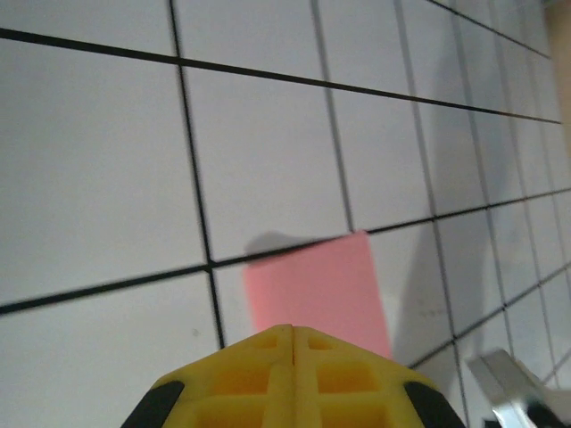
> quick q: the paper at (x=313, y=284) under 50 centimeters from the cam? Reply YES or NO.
YES
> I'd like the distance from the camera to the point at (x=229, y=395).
6.0 centimeters
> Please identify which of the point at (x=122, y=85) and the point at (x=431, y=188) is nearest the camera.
The point at (x=122, y=85)
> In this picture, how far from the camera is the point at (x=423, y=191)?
28.2 centimeters
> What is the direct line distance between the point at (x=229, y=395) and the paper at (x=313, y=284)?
14.6 centimeters
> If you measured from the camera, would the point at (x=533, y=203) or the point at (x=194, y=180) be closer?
The point at (x=194, y=180)
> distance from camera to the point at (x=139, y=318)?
14.6 centimeters
